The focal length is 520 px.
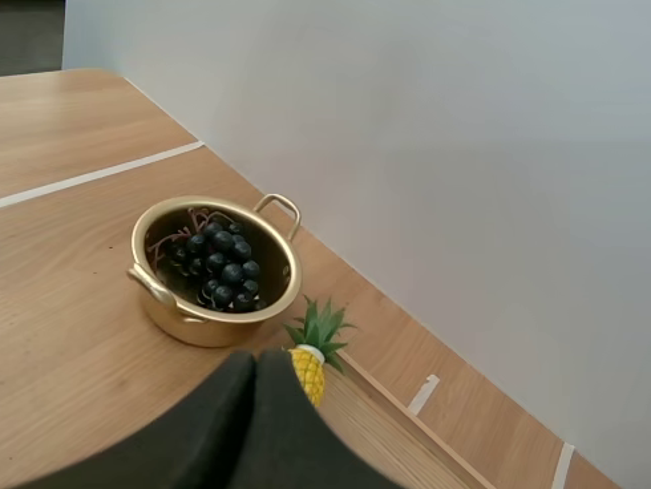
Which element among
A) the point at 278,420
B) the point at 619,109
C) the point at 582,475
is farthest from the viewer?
the point at 582,475

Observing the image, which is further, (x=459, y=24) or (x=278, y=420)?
(x=459, y=24)

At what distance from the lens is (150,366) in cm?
45.9

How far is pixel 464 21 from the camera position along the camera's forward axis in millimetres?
492

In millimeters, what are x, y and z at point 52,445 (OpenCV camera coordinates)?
(-202, 149, 379)

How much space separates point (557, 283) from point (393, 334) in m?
0.190

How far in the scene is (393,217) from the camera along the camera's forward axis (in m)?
0.615

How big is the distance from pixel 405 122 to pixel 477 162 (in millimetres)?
90

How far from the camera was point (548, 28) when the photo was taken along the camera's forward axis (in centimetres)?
45.6

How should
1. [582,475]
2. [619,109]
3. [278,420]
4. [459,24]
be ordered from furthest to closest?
[582,475], [459,24], [619,109], [278,420]

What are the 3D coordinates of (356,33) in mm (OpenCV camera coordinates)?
(34, -231, 556)

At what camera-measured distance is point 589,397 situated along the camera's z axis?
0.563 m

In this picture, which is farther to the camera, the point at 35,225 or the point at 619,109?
the point at 35,225

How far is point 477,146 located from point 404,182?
9.5cm

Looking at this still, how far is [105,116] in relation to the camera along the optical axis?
0.701 m

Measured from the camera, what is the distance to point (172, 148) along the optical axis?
2.331ft

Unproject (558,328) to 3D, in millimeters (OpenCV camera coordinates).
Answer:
(249, 90, 553)

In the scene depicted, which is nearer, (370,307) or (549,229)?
(549,229)

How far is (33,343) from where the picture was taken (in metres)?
0.429

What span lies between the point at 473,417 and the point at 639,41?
15.76 inches

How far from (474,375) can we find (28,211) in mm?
532

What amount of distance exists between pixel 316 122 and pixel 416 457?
1.273ft

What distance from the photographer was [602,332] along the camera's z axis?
53.0cm
